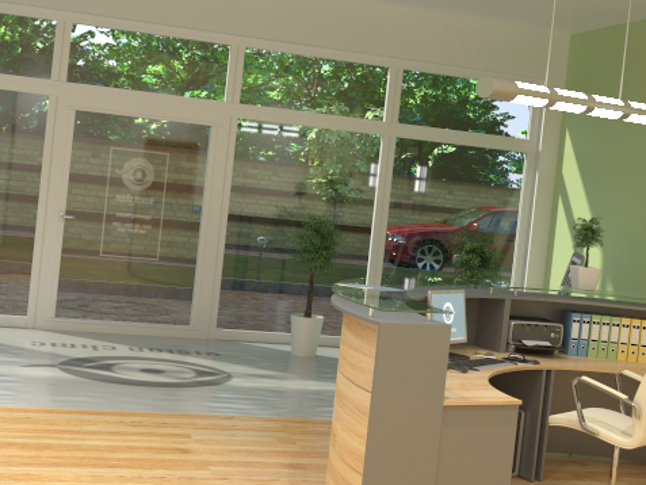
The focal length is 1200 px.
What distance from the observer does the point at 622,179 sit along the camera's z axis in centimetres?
1116

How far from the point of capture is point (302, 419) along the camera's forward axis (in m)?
8.52

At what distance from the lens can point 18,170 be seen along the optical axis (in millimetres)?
11503

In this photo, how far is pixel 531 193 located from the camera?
41.6 ft

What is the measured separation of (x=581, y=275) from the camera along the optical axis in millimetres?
7928

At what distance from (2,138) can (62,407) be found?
4.04m

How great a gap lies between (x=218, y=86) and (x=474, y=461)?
6.80 meters

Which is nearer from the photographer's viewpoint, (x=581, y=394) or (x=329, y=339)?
(x=581, y=394)

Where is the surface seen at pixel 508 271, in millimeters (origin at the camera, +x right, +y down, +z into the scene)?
(1983, 312, 12734)

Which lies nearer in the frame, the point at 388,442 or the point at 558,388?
the point at 388,442

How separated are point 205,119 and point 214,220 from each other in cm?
99

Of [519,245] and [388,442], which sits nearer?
[388,442]

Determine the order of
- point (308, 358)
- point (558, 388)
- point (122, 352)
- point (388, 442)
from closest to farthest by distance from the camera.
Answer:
1. point (388, 442)
2. point (558, 388)
3. point (122, 352)
4. point (308, 358)

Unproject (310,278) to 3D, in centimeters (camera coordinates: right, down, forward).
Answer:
(-11, 34, 1153)

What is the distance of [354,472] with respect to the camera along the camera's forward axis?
226 inches

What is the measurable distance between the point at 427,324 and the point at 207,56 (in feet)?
22.3

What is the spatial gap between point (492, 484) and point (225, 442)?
7.29 feet

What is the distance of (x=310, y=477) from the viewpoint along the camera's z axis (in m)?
6.90

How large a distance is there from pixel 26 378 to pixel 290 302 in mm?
3634

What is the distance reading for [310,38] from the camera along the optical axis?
1191 centimetres

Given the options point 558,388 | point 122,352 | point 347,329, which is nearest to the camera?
point 347,329

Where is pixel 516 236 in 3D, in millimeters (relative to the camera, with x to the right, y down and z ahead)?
(2070, -64, 12723)

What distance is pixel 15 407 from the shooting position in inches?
318
